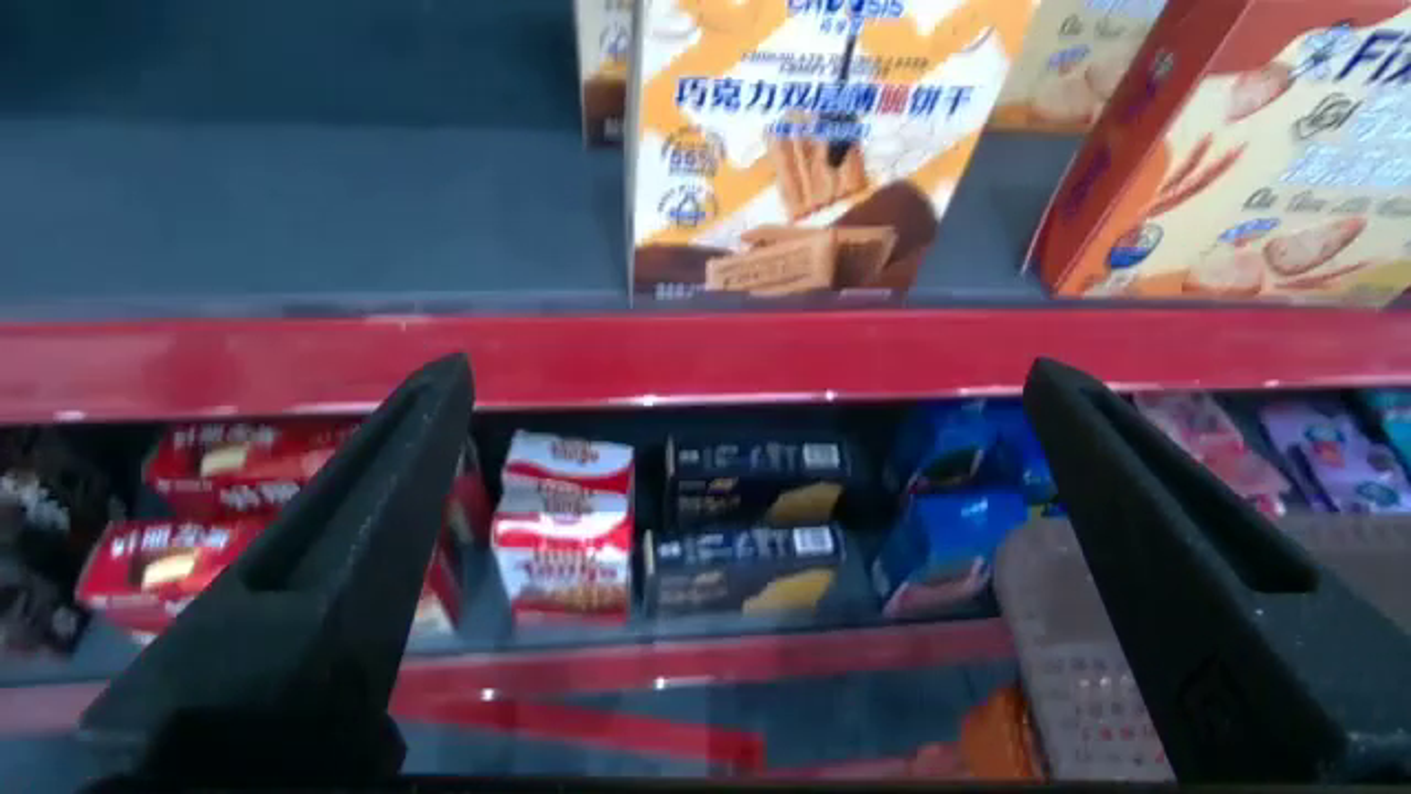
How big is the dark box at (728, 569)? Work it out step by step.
Physical size: about 16.0 cm
Opposite edges: (647, 572), (838, 567)
Size in the image = sqrt((838 - 647)^2 + (572 - 567)^2) = 191 px
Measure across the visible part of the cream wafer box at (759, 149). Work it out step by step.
Physical size: about 11.8 cm
Opposite edges: (627, 149), (971, 149)
Size in the image = 971 - 627 = 344 px
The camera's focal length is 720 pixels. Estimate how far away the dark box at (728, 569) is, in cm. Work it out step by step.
Depth = focal length * physical size / size in the image = 720 * 16.0 / 191 = 60.3 cm
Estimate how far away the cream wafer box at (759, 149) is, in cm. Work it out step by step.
Depth = focal length * physical size / size in the image = 720 * 11.8 / 344 = 24.7 cm
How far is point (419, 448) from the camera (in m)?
0.10
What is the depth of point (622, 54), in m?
0.32
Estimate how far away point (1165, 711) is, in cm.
8.6
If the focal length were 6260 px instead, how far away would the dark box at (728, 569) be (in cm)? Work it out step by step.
Depth = focal length * physical size / size in the image = 6260 * 16.0 / 191 = 524.4 cm
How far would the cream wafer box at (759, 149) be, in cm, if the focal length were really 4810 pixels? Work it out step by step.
Depth = focal length * physical size / size in the image = 4810 * 11.8 / 344 = 165.0 cm
